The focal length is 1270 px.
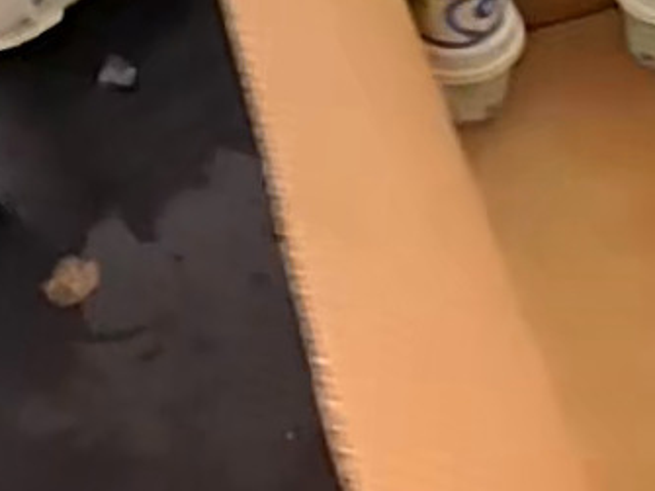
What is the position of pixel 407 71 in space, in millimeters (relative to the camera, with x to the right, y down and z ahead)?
(36, -77, 558)

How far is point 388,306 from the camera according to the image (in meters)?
0.440

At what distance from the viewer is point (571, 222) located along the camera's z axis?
0.693 meters

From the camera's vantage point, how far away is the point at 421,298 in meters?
0.453

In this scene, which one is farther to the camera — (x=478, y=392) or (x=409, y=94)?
(x=409, y=94)

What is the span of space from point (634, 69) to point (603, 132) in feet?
0.172

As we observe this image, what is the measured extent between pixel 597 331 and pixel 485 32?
172 millimetres

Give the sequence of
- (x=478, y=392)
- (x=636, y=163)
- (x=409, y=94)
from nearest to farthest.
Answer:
(x=478, y=392), (x=409, y=94), (x=636, y=163)

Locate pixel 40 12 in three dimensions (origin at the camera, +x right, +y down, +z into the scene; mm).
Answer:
(-184, -151, 846)

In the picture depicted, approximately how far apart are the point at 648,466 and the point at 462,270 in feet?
0.750

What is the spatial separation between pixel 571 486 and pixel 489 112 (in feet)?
1.099

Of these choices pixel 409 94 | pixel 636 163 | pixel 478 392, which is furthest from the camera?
pixel 636 163

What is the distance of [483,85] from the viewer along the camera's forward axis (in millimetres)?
734

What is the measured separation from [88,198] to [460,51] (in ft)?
1.105

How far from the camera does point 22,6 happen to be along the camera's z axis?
835 mm

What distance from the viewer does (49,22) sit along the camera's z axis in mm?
854

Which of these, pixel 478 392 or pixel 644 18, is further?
pixel 644 18

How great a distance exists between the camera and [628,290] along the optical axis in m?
0.670

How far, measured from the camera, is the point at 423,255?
46.6 cm

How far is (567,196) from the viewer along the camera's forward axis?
70.2cm

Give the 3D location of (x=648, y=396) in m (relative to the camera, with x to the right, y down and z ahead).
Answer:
(0.168, 0.079, 0.653)

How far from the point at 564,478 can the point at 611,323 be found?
231 mm

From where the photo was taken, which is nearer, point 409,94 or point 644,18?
point 409,94
